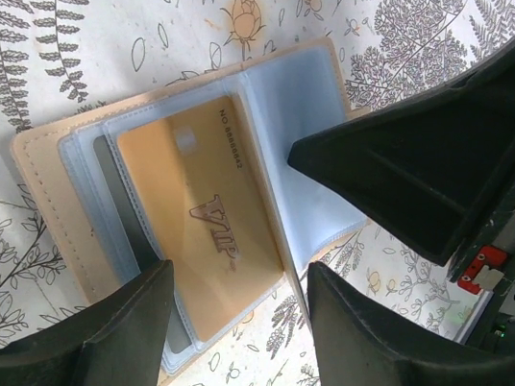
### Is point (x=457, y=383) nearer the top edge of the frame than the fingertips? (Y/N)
N

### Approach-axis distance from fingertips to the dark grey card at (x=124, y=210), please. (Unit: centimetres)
1.7

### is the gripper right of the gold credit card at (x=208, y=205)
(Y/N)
Y

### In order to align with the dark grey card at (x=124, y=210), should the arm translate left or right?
left

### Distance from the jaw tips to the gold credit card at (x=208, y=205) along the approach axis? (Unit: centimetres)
3.3

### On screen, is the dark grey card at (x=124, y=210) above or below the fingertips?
above

